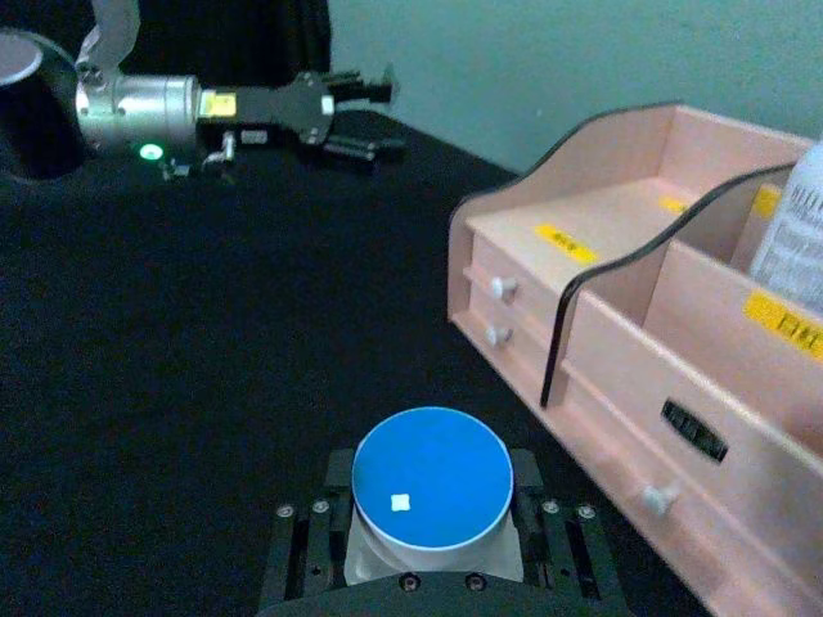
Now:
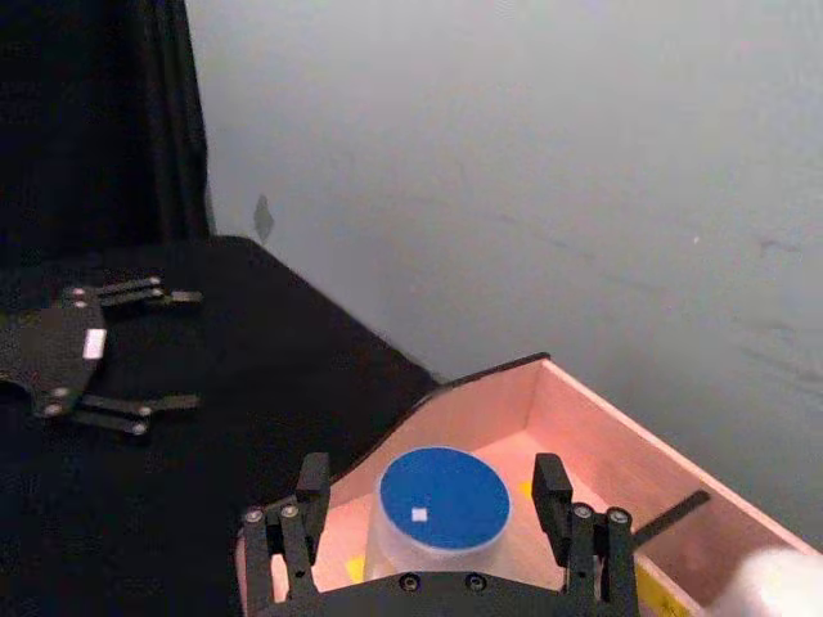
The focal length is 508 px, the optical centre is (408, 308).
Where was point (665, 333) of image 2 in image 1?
[793, 82]
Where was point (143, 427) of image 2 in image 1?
[372, 155]
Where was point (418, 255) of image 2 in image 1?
[549, 77]
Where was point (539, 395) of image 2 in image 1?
[672, 139]
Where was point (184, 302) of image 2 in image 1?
[380, 86]
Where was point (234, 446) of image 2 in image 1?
[404, 229]
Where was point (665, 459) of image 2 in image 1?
[791, 146]
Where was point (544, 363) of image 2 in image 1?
[678, 108]
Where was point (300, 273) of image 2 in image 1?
[426, 130]
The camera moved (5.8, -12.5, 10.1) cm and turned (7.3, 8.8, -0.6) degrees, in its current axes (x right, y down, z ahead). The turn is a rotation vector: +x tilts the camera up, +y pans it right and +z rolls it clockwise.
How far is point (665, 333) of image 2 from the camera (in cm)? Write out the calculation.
In image 1: (793, 82)
Lens distortion: small
Without the rotation = (793, 82) rotated by (-7.3, -8.8, 0.6) degrees = (671, 176)
Shift in y = 176 - 333 = -157 px
Pixels from centre = 176 - 308 = -132 px
Depth = (focal length × move down - pixels from centre × move ahead) / shift = (508 × (-12.5) - (-132) × 10.1) / (-157) = (-6350 - (-1333.2)) / (-157) = -5016.8 / (-157) = 32.0 cm
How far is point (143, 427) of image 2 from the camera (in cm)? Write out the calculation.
In image 1: (372, 155)
Lens distortion: small
Without the rotation = (372, 155) rotated by (-7.3, -8.8, 0.6) degrees = (296, 220)
Shift in y = 220 - 427 = -207 px
Pixels from centre = 220 - 308 = -88 px
Depth = (focal length × move down - pixels from centre × move ahead) / shift = (508 × (-12.5) - (-88) × 10.1) / (-207) = (-6350 - (-888.8)) / (-207) = -5461.2 / (-207) = 26.4 cm
